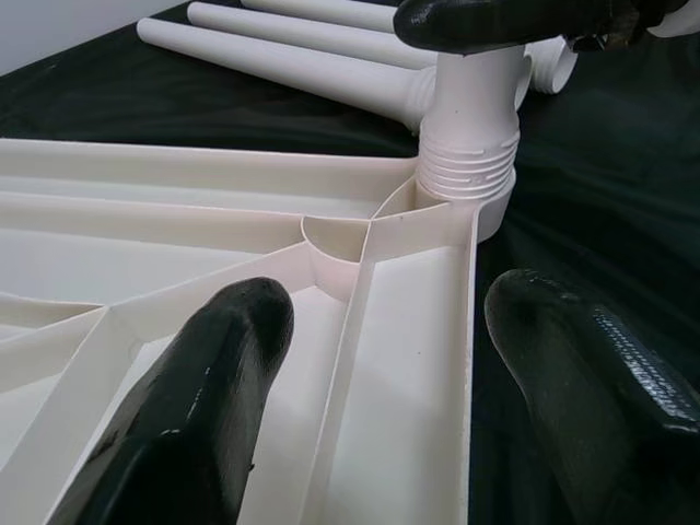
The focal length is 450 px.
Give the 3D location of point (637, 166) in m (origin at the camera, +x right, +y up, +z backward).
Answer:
(0.153, 0.050, -0.244)

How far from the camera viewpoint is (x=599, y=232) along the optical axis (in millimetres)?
216

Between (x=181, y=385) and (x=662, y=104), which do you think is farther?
(x=662, y=104)

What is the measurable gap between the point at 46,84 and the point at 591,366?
49.2cm

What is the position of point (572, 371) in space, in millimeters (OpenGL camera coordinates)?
(34, -18, -70)

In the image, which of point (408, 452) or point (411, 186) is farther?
point (411, 186)

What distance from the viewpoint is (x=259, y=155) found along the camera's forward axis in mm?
247

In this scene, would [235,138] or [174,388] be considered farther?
[235,138]

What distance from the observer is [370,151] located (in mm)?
277

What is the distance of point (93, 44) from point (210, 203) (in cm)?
31.5

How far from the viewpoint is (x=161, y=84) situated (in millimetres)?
373

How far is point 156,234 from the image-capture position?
0.23 meters

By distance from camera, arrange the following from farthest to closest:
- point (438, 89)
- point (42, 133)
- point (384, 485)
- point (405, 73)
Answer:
point (42, 133) → point (405, 73) → point (438, 89) → point (384, 485)

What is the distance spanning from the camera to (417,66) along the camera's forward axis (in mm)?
310

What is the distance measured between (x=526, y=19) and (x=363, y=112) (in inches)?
6.86

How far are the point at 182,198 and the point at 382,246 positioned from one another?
133 millimetres

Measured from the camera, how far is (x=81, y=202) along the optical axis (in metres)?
0.24

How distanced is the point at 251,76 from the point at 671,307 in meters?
0.33

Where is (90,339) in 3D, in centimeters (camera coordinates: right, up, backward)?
(-10.7, -3.3, -17.8)

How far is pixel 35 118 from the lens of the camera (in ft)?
1.20

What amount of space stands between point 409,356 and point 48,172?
10.45 inches

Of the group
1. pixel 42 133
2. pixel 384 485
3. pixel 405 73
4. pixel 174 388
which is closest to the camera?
pixel 174 388

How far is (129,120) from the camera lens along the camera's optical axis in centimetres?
34.2
